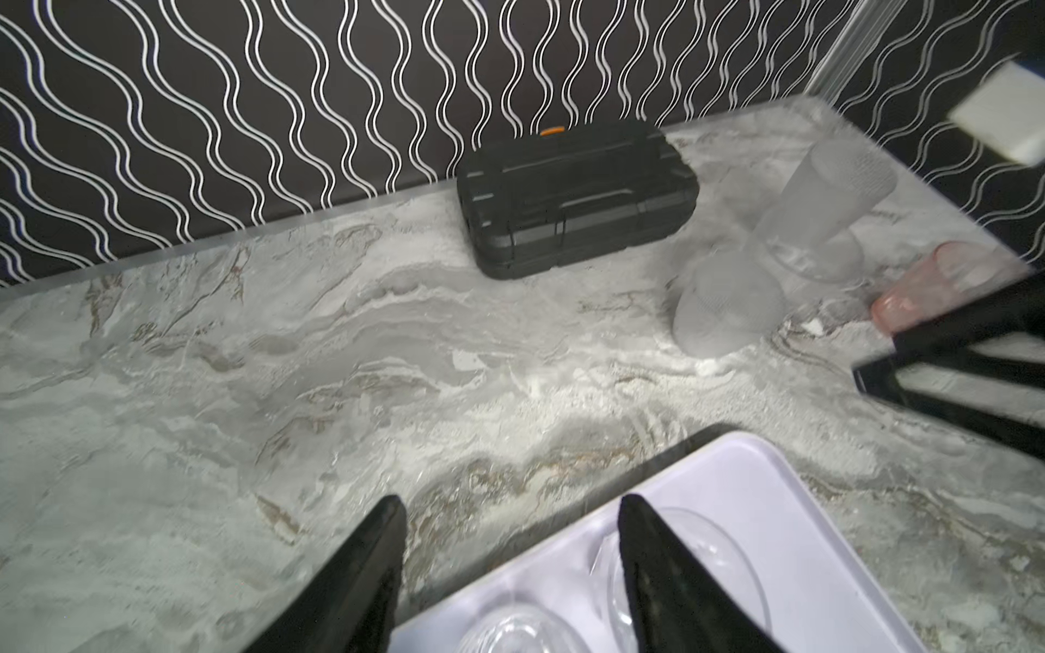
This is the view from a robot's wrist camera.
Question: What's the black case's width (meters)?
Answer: 0.138m.

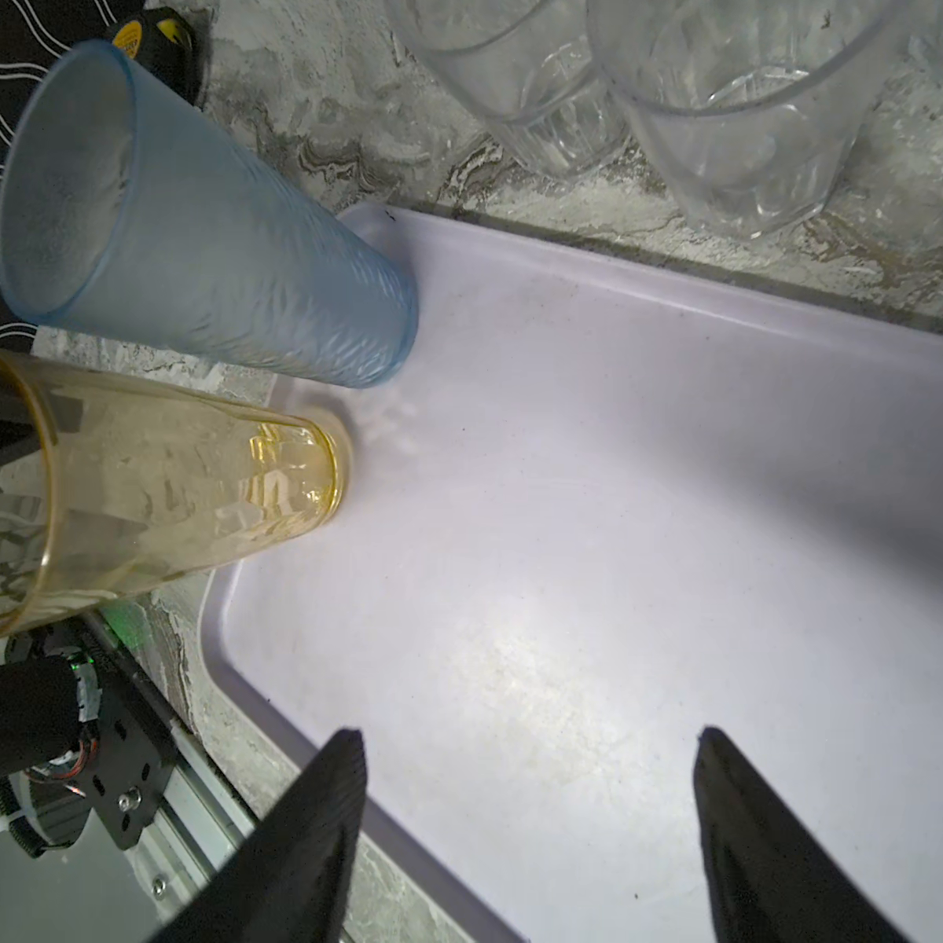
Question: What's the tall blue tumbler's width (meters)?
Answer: 0.076m.

